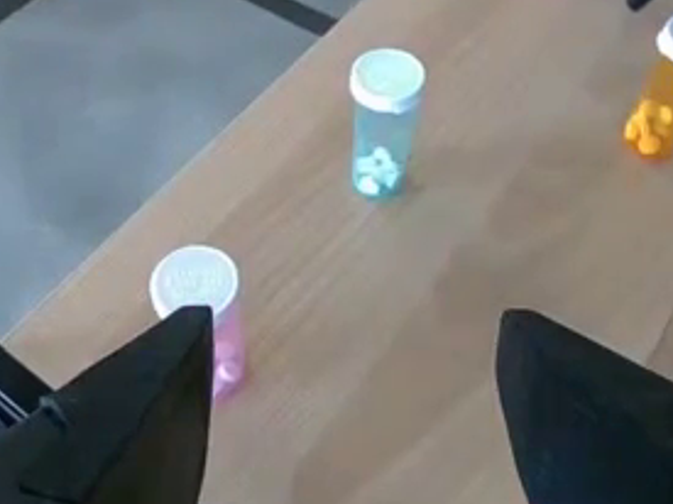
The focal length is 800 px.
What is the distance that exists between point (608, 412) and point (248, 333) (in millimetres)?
223

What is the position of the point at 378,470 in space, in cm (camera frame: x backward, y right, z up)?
(-26.8, 1.3, -7.2)

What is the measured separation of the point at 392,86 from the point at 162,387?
221 mm

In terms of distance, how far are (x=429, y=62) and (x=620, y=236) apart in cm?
12.0

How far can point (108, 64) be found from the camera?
5.723ft

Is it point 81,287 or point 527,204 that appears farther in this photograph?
point 527,204

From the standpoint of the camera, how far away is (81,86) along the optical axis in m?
1.705

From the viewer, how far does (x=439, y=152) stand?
34.5 cm

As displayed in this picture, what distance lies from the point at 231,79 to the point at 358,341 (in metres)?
1.506

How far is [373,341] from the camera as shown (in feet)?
0.964

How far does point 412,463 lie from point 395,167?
116 millimetres

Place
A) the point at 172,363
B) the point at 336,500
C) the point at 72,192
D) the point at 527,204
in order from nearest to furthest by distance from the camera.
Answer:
1. the point at 172,363
2. the point at 336,500
3. the point at 527,204
4. the point at 72,192

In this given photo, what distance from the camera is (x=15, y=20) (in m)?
1.816

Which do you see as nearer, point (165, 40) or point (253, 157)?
point (253, 157)

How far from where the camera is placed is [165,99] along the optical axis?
168.6cm

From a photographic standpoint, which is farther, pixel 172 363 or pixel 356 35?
pixel 356 35

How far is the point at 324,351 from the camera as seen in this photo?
291 mm

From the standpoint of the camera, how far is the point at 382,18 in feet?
1.285

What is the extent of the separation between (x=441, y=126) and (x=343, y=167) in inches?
1.97

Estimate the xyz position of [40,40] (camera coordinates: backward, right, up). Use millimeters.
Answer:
(-1781, -688, 491)

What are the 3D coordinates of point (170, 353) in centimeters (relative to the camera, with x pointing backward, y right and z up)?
(-8.7, -1.8, -1.1)

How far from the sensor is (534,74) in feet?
1.217

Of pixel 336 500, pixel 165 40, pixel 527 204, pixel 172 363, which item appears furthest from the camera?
pixel 165 40
